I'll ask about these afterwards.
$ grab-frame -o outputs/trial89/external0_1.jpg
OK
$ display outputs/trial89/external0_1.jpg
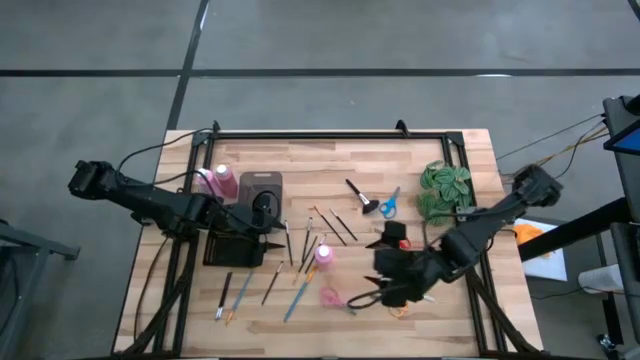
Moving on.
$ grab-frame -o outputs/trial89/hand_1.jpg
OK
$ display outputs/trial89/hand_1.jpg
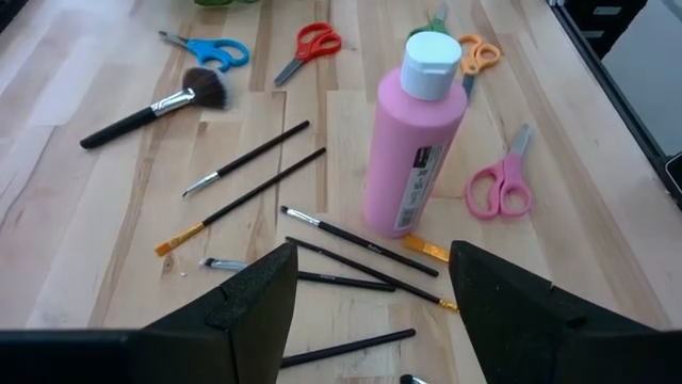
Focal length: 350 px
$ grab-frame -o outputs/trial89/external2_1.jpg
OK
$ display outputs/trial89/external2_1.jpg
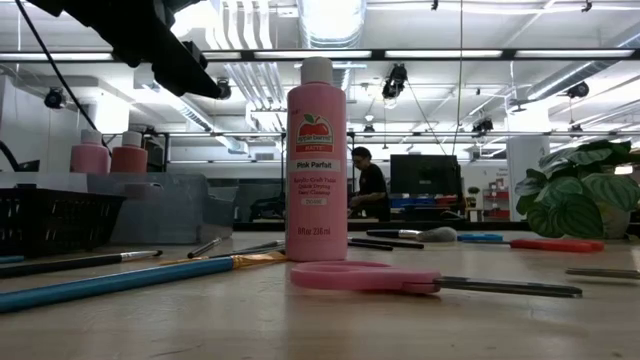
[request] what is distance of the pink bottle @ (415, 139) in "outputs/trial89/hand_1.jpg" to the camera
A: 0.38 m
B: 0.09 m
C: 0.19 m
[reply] C
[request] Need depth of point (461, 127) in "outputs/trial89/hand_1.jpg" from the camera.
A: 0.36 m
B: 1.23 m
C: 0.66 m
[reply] A
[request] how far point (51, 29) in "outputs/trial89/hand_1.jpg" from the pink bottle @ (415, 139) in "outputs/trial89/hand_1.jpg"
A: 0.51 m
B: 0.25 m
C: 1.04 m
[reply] A
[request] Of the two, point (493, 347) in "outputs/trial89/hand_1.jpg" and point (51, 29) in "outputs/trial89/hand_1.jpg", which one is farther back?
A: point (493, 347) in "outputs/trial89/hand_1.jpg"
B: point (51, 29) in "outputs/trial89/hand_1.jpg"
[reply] B
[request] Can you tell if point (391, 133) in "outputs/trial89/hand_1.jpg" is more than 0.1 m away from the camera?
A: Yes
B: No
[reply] A
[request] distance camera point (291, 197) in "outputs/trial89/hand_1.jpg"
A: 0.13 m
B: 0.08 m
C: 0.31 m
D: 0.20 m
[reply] C
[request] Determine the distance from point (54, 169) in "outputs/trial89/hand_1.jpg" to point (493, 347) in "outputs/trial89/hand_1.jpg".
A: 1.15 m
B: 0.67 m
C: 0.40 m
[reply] C
